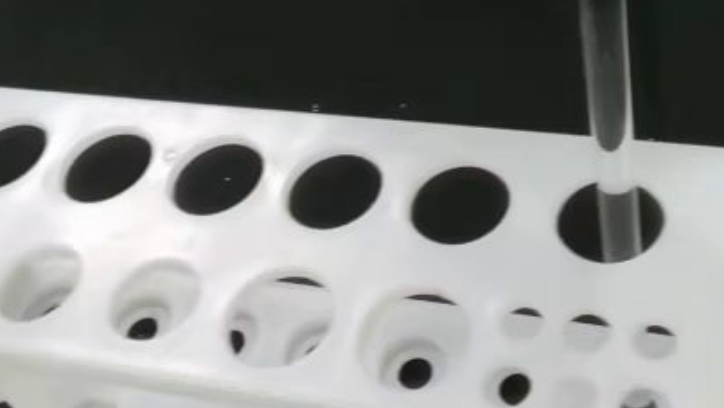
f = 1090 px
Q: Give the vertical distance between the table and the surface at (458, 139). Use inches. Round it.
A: It's 3 inches up.
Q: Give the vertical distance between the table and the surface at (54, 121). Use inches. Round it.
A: Its height is 3 inches.
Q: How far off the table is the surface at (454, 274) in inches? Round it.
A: It's 4 inches up.
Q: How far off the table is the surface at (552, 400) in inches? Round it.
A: Its height is 3 inches.
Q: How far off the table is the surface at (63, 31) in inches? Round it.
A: It's 0 inches up.
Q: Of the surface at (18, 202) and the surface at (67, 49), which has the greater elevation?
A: The surface at (18, 202) is higher.
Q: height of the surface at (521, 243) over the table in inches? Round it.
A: It's 3 inches up.
